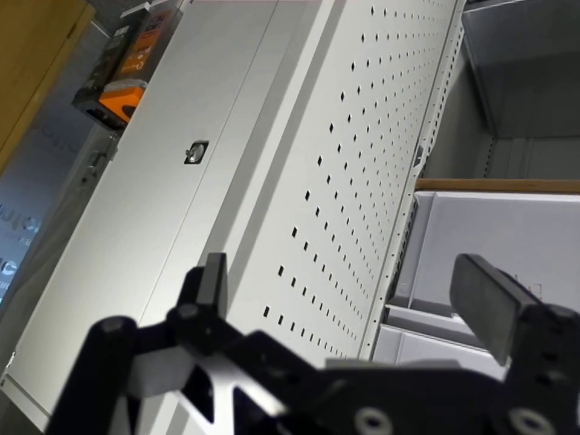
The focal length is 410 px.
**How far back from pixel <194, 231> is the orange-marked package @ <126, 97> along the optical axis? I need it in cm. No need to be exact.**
68

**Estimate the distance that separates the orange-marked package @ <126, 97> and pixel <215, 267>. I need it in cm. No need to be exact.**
203

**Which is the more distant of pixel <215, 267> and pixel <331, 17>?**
pixel <331, 17>

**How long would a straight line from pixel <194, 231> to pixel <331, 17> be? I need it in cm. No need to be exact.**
96

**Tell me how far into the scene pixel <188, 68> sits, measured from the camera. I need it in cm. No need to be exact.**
172

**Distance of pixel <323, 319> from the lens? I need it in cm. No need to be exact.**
52

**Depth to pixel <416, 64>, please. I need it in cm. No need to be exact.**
75

